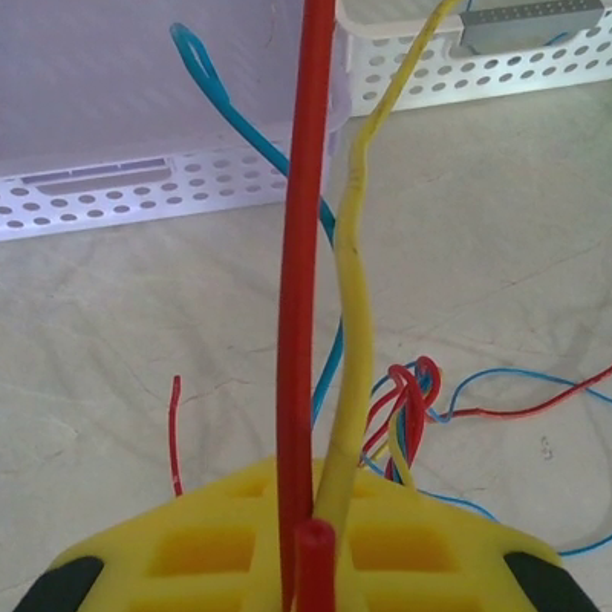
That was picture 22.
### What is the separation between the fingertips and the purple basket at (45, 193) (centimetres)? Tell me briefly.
25.9 centimeters away.

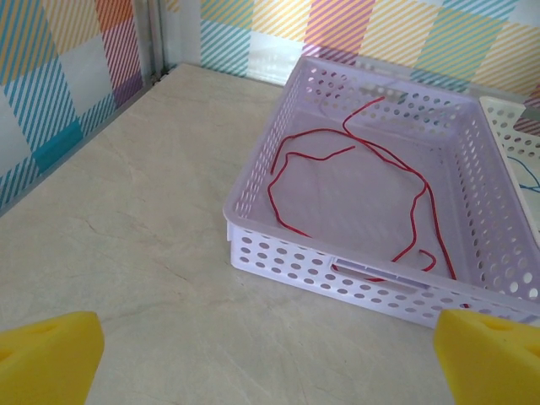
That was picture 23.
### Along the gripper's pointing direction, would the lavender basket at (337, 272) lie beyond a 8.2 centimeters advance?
yes

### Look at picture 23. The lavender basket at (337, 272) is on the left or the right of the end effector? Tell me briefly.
Easy: right.

